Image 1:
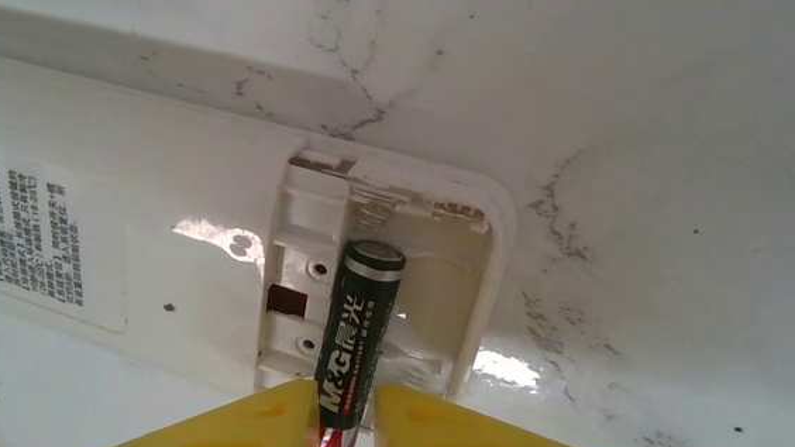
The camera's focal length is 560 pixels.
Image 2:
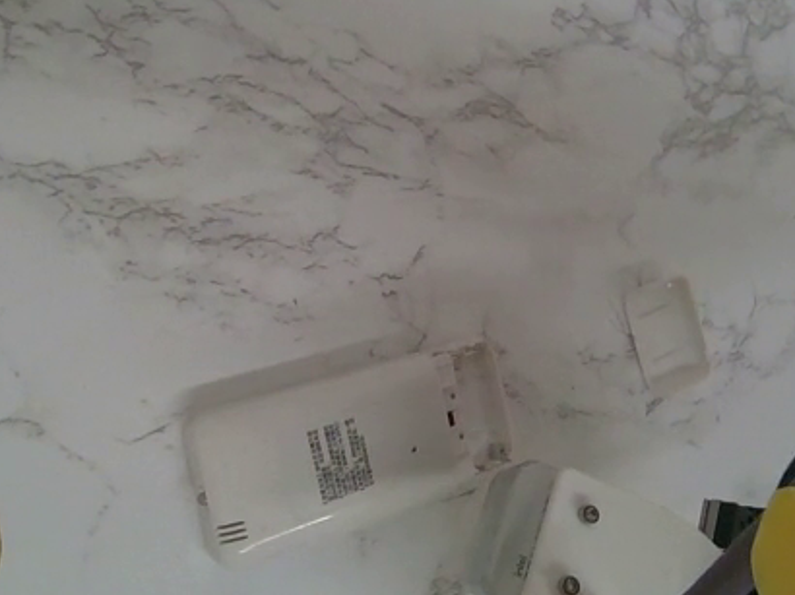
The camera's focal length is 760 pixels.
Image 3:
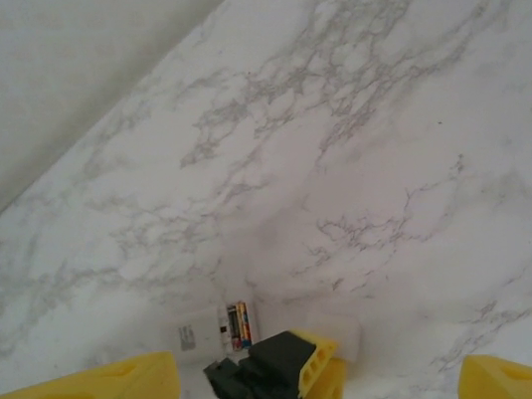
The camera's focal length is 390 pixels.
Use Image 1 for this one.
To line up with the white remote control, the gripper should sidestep left.
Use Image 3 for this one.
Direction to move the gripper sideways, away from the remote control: right.
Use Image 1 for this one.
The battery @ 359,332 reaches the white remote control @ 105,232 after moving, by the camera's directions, 4.4 centimeters left, 1.6 centimeters up and 0.6 centimeters forward.
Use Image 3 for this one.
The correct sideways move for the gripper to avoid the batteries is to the right.
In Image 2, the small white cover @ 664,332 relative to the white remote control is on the right.
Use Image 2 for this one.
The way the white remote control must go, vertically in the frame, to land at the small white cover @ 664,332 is up.
